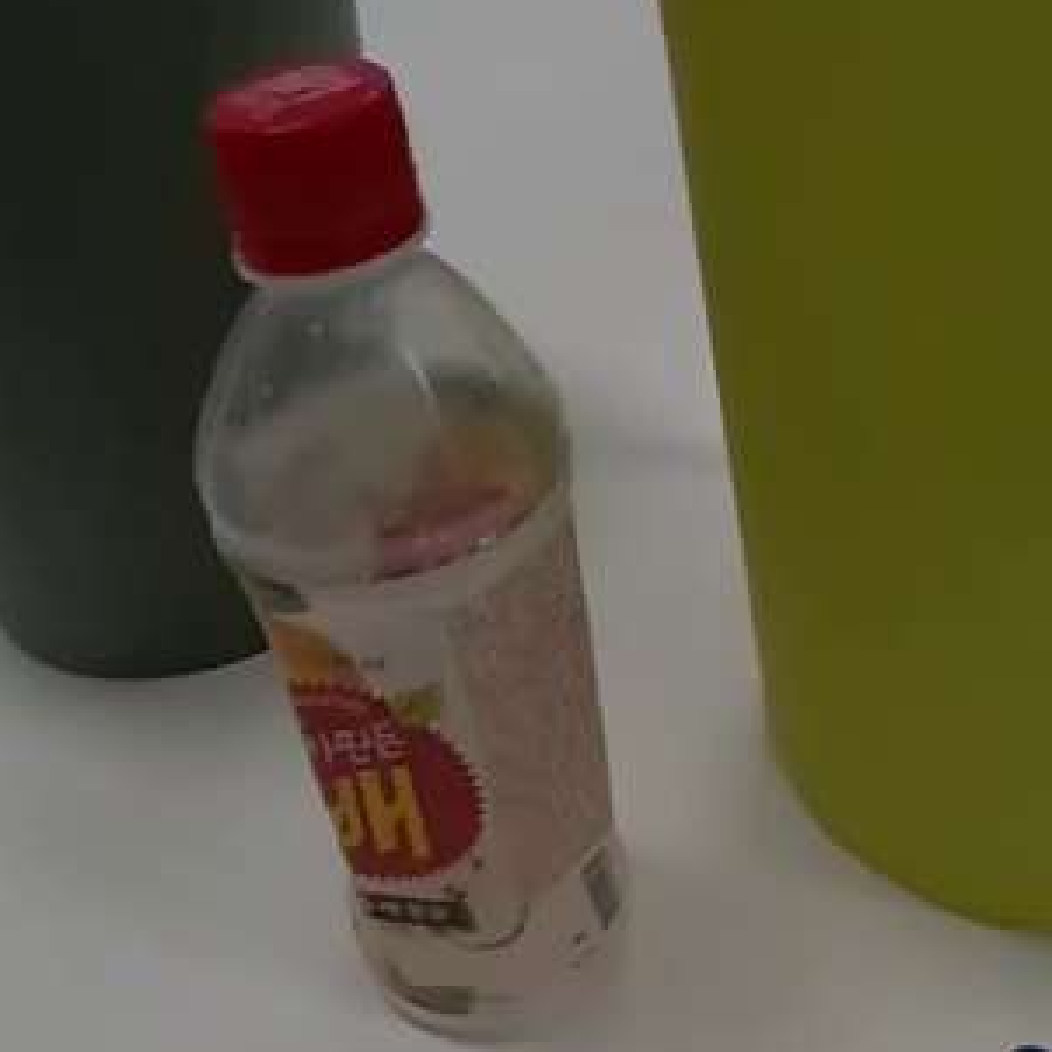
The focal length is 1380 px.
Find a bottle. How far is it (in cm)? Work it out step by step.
Location: (407, 588)
Edges: (248, 603), (568, 489)
Apparent size = sqrt((568 - 248)^2 + (603 - 489)^2) = 340 px
Actual size: about 6.0 cm
Distance = focal length * actual size / apparent size = 1380 * 6.0 / 340 = 24.4 cm
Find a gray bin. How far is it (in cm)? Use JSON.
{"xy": [26, 179], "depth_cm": 31.3}
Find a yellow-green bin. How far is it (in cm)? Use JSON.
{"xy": [1022, 274], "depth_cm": 19.9}
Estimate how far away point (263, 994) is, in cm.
34.2
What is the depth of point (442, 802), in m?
0.27
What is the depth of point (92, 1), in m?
0.29
